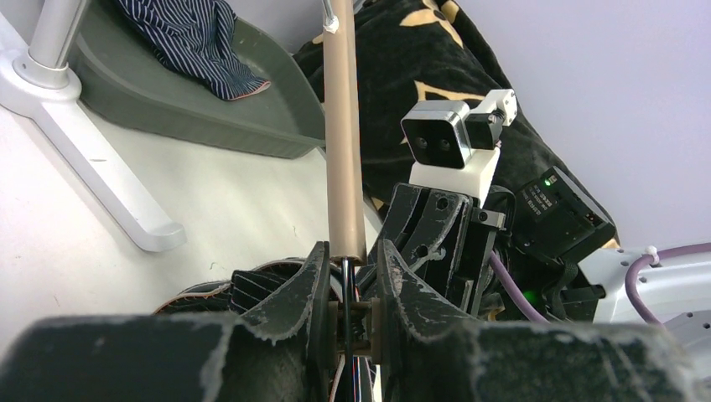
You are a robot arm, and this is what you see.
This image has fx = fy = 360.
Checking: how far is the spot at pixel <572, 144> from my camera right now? about 68.7 cm
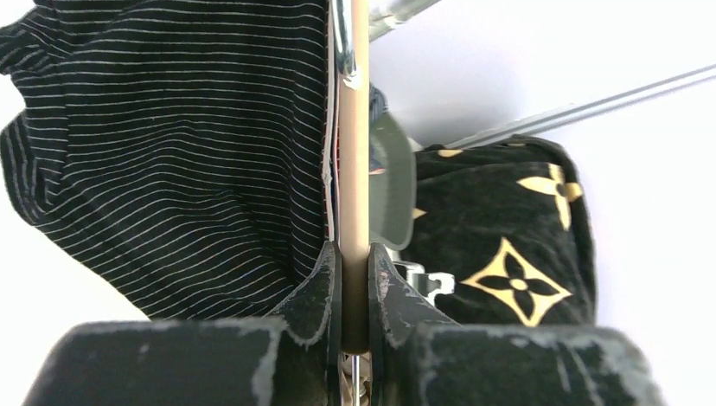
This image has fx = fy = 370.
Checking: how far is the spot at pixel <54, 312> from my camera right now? about 29.0 cm
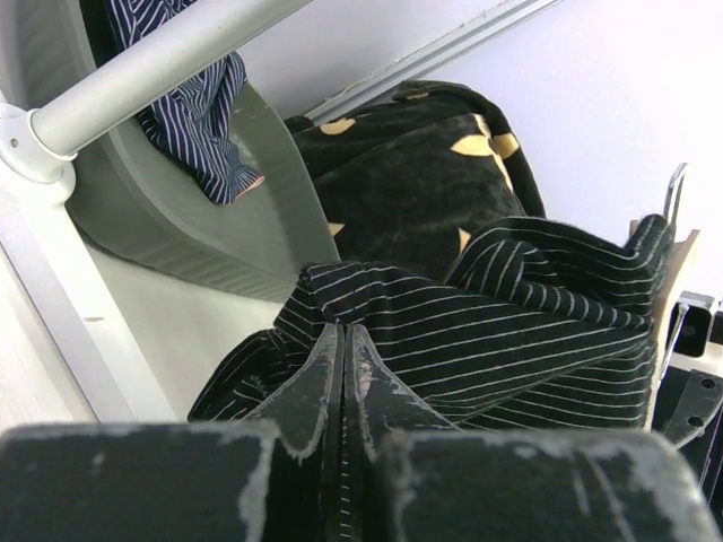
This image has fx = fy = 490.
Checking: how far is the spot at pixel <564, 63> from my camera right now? about 76.0 cm
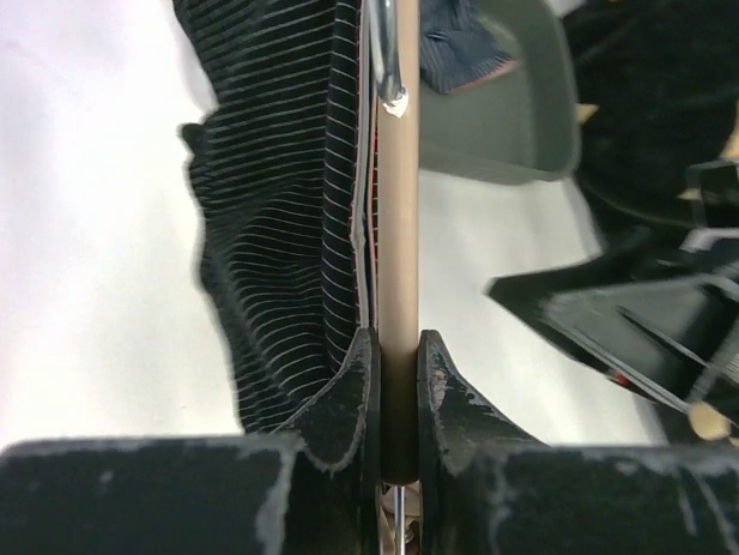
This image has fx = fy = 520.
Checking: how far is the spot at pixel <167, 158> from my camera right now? about 41.1 cm
